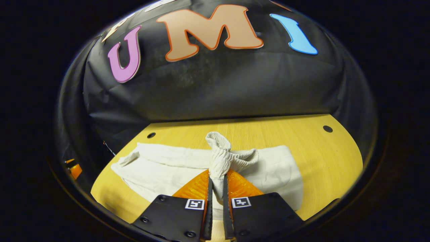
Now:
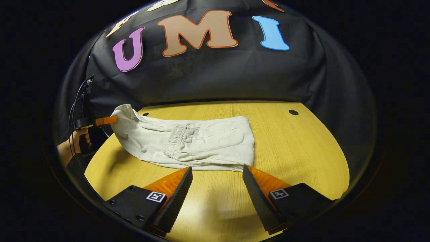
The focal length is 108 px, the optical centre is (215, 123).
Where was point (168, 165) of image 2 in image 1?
hidden
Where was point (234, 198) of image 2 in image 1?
out of view
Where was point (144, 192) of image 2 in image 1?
on the gripper
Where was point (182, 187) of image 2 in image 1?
on the gripper
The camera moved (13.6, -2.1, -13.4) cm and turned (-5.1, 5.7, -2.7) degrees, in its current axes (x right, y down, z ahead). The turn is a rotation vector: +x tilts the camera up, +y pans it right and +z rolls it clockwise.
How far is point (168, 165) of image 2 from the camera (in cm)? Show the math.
Match in image 1: hidden, so can't triangulate
Estimated depth ≈ 26.6 cm
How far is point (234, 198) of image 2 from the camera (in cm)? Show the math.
Match in image 1: out of view, so can't triangulate
Estimated depth ≈ 18.3 cm
